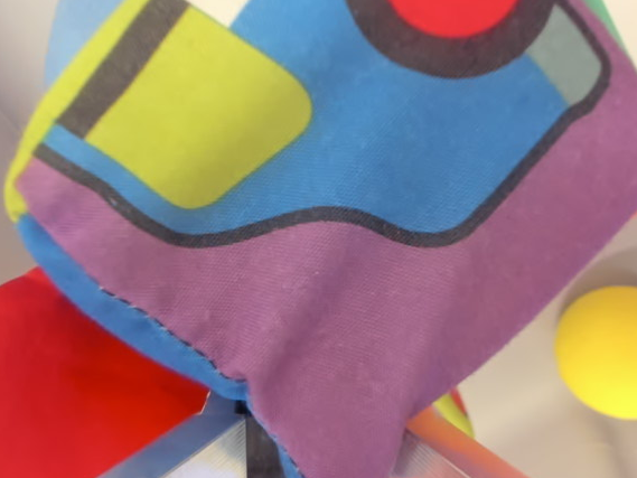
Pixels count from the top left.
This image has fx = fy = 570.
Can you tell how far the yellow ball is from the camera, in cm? The depth is 25.2 cm.
